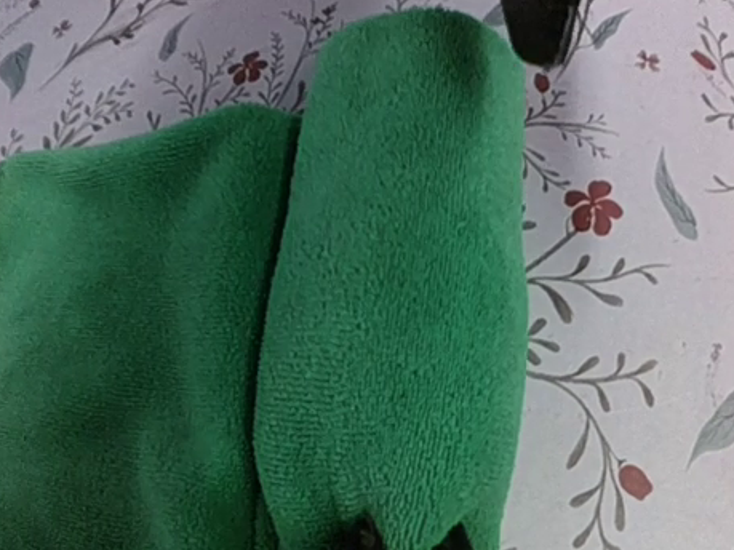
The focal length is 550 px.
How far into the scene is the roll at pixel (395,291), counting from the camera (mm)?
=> 93 mm
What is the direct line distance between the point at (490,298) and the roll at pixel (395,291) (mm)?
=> 17 mm
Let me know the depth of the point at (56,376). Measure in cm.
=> 13.3 cm
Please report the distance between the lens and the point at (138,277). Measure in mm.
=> 140 mm
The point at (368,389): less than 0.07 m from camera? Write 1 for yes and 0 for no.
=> 0
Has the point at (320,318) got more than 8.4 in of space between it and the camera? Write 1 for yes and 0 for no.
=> 0
